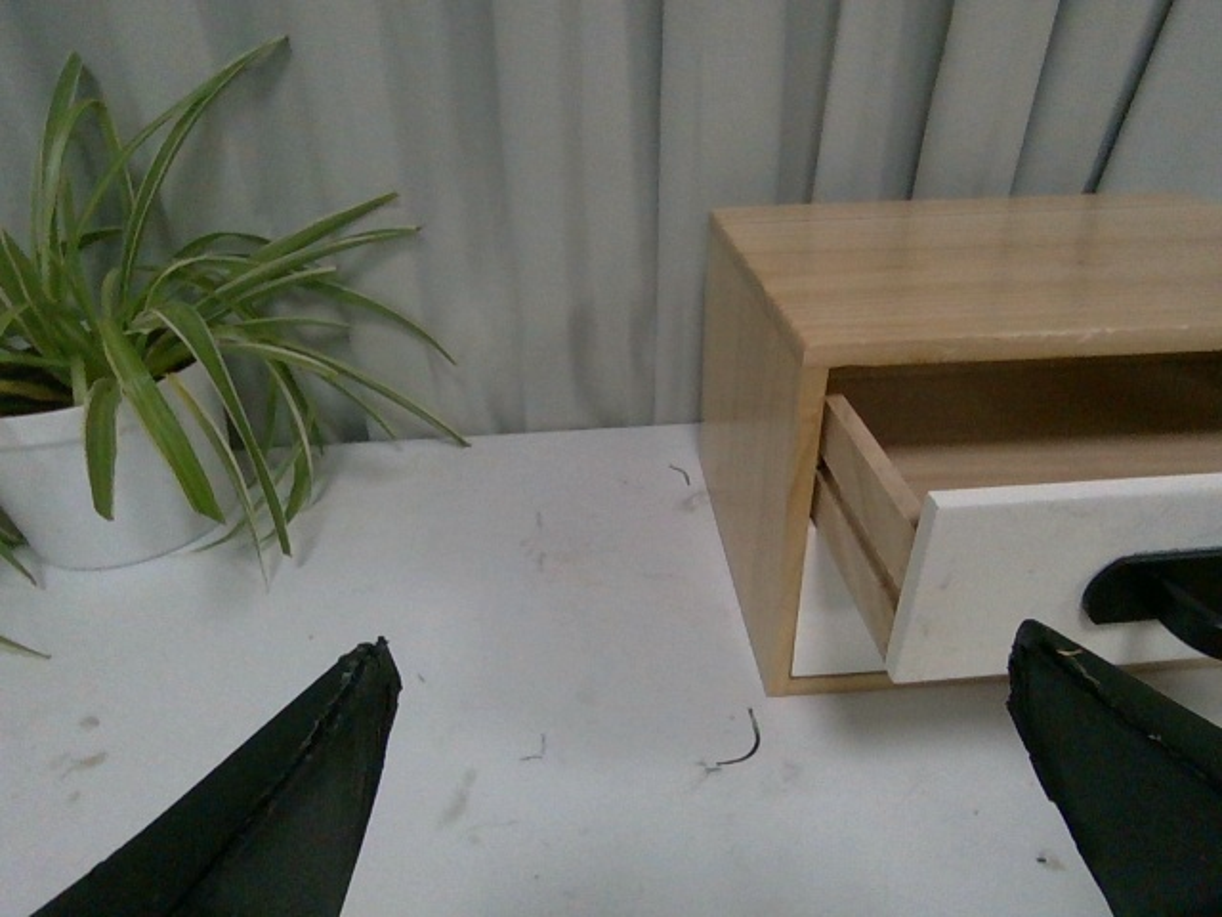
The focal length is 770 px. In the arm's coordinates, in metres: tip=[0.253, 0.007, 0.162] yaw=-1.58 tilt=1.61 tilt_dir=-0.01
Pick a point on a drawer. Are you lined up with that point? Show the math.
Drawer: at (930, 514)
Going straight down, the gripper lands: below the image
Error right in the image ≈ 0.093 m
Error up in the image ≈ 0.124 m
Image right, in the arm's axes = (cos(yaw), sin(yaw)) = (cos(-1.58), sin(-1.58)) = (-0.009, -1.000)
Image up, in the arm's axes = (-sin(yaw), cos(yaw)) = (1.000, -0.009)
Move = error right × image right + error up × image up = 0.093 × (-0.009, -1.000) + 0.124 × (1.000, -0.009) = (0.123, -0.094) m
New position = tip + move = (0.253, 0.007) + (0.123, -0.094) = (0.376, -0.087) m
Distance to move = √(0.123² + (-0.094)²) = 0.155 m
Lined up (within 0.02 m)? 0.155 ≥ 0.02, so no
